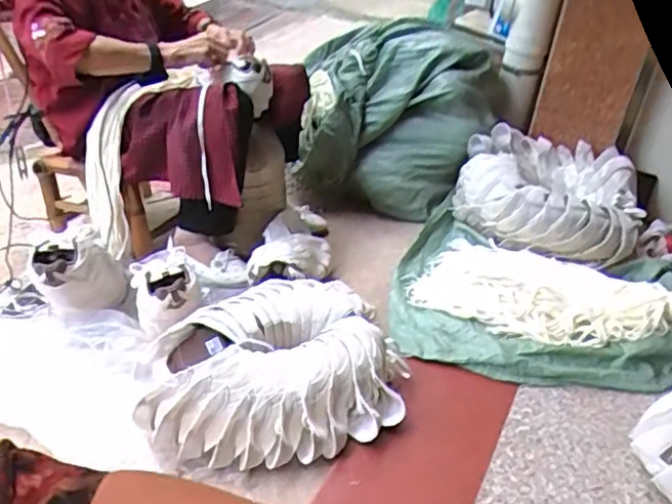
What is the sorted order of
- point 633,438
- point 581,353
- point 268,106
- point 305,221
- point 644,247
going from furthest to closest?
point 305,221
point 644,247
point 268,106
point 581,353
point 633,438

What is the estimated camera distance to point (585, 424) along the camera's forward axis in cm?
110.9

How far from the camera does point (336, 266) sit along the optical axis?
1.533 metres

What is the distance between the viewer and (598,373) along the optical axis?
1.191 metres

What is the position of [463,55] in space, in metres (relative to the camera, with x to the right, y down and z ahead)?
(0.301, -0.464, 1.500)

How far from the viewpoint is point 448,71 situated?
1.520 meters

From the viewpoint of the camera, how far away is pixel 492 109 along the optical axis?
5.287 ft

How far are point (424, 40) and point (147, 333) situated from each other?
36.56 inches

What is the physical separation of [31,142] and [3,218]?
0.760 metres

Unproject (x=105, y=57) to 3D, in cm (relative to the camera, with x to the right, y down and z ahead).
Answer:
(-50.6, -42.5, 139.2)

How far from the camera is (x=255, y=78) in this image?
1288 mm

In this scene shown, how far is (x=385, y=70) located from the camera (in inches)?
60.96

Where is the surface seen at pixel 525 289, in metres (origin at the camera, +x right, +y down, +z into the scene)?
(0.391, 0.077, 1.315)

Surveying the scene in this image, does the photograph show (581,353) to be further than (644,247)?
No

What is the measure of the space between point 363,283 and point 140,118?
63.4 centimetres

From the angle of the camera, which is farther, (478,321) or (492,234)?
(492,234)

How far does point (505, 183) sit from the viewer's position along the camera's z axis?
1431 mm

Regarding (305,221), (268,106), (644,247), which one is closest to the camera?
(268,106)

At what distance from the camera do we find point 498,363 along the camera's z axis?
3.907 feet

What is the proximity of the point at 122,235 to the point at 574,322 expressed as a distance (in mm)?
1090

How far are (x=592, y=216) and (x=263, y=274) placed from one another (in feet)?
2.381

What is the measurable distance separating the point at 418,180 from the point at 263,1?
1.360 meters

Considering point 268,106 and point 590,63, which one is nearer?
point 268,106
